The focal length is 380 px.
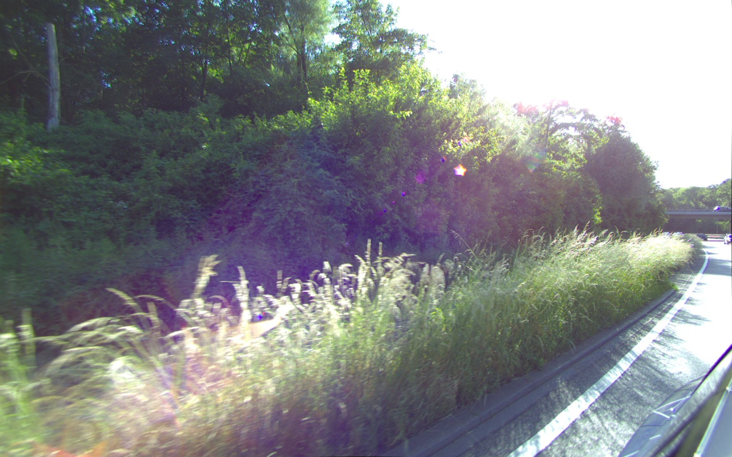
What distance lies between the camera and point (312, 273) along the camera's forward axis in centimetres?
675

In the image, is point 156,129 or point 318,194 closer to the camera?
point 318,194

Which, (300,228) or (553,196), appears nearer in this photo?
(300,228)

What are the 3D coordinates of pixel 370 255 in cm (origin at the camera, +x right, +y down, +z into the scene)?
(20, 67, 835)

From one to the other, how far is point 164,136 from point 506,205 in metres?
11.7

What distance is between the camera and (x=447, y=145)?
11.2 meters

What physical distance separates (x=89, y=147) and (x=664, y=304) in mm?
15059

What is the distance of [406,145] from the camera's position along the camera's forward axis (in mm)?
10213

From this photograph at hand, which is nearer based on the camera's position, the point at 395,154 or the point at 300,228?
the point at 300,228

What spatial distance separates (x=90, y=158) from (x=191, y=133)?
111 inches

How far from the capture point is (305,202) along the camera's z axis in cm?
724

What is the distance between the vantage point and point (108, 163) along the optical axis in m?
10.8

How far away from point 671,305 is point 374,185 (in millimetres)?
6576

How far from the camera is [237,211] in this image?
767 centimetres

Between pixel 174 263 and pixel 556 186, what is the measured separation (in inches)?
688

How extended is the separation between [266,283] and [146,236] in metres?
2.28

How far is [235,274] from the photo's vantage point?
591 centimetres

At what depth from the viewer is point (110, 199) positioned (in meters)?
7.90

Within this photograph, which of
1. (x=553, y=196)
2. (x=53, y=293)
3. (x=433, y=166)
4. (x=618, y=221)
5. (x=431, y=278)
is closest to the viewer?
(x=53, y=293)

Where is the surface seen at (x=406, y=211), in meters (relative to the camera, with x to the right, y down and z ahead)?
(1.13, -0.31, 9.48)

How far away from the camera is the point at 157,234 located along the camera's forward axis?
7320mm

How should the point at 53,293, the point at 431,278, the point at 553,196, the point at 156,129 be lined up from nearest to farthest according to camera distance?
the point at 53,293, the point at 431,278, the point at 156,129, the point at 553,196

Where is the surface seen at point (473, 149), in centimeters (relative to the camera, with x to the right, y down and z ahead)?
(357, -227, 1202)
